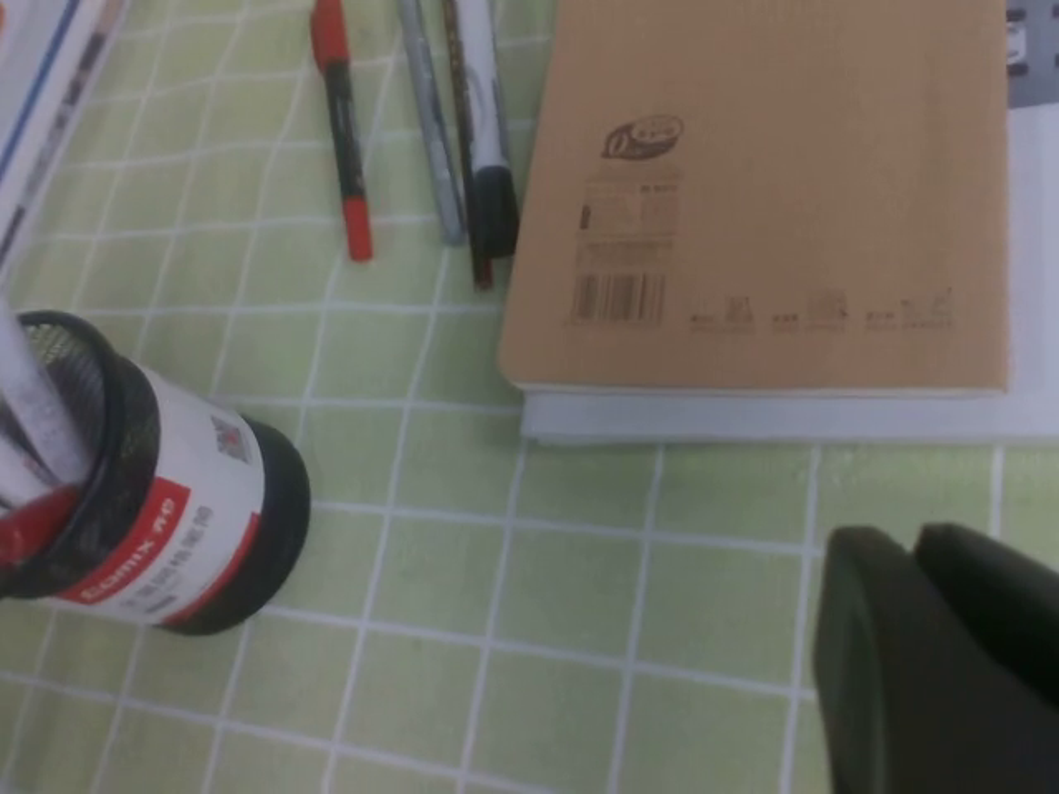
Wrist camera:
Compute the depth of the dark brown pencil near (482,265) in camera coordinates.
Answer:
369 mm
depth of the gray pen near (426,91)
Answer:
414 mm
